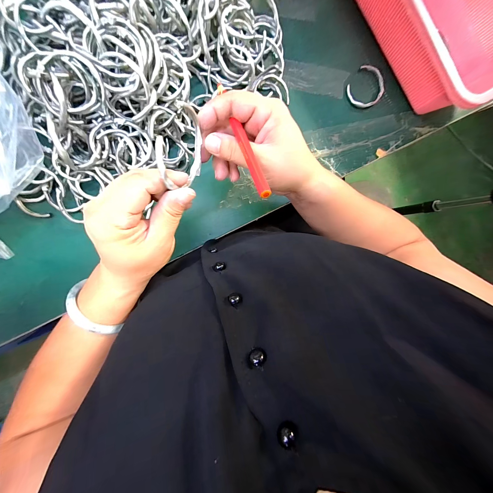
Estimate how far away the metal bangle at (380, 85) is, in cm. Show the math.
Edge pixels: (365, 64), (365, 109)
True span ≈ 7.2 cm
Span in pixels = 109 - 64 = 45 px
Focal length ≈ 210 px
Depth = focal length · true span / span in pixels = 210 · 7.2 / 45 = 33.6 cm
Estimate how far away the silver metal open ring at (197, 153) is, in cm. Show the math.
Edge pixels: (186, 103), (186, 186)
True span ≈ 6.5 cm
Span in pixels = 186 - 103 = 83 px
Depth = focal length · true span / span in pixels = 210 · 6.5 / 83 = 16.4 cm
